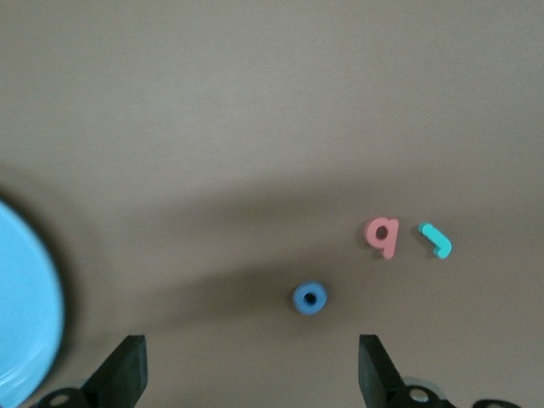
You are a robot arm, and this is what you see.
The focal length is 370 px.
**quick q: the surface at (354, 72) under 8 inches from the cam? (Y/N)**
N.

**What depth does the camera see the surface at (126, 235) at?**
Approximately 11.0 inches.

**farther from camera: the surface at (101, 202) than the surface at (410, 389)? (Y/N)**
Y.

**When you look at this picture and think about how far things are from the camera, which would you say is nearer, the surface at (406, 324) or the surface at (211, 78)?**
The surface at (211, 78).

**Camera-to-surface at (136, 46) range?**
Approximately 10.2 inches.

